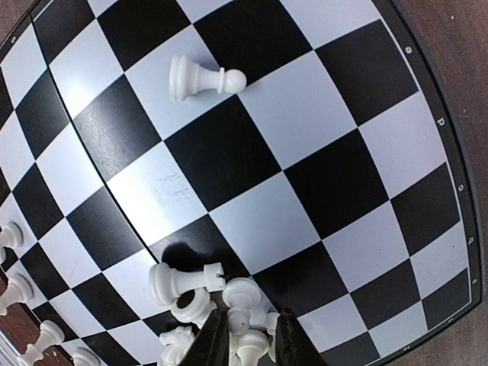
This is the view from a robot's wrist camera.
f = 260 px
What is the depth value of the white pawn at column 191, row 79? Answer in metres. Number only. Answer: 0.074
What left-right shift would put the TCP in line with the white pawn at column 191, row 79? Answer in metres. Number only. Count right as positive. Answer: -0.019
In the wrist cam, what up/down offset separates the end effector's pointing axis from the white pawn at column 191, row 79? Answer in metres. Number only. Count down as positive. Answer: -0.086
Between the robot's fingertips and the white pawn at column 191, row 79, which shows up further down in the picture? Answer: the robot's fingertips
